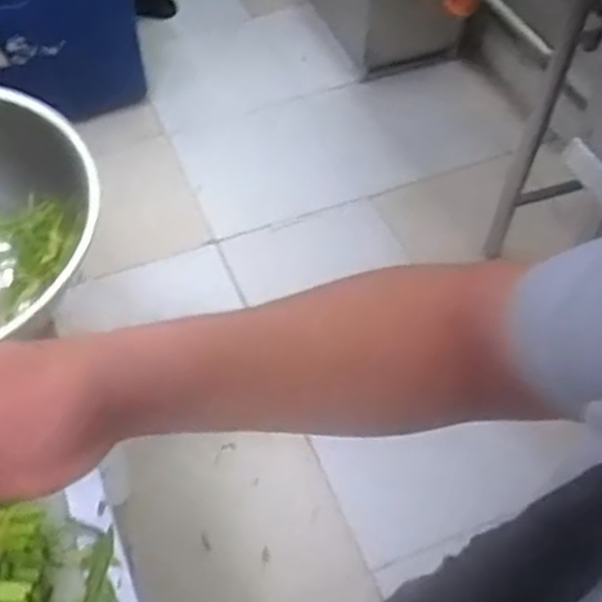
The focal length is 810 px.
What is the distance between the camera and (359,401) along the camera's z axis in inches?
17.04

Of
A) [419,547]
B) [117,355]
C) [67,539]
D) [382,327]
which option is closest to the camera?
[117,355]

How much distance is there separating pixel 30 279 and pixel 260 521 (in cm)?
83.8

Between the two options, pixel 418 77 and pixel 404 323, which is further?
pixel 418 77

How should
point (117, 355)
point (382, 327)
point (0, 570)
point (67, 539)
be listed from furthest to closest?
point (67, 539) > point (0, 570) > point (382, 327) > point (117, 355)

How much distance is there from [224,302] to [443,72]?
0.86 metres

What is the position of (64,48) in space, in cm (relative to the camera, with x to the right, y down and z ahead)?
(-56.1, -60.0, 185.3)

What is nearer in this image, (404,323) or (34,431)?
(34,431)

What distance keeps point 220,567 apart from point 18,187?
33.70 inches

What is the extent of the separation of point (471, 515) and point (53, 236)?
892mm

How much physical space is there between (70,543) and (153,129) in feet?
5.18

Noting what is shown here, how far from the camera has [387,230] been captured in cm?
196.0

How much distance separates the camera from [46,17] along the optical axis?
1.77 metres

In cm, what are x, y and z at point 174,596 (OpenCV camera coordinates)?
(-20.9, 47.8, 136.3)

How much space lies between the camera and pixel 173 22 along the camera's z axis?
7.281 feet

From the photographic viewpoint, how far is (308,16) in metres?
2.28

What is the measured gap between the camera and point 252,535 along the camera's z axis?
145.7cm

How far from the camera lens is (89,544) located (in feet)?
2.05

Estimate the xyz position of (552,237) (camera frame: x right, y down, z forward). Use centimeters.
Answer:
(52.7, -13.7, 174.6)

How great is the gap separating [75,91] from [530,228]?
1122 millimetres

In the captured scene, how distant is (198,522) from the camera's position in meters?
1.45

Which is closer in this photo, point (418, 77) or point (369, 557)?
point (369, 557)

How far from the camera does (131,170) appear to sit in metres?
2.02
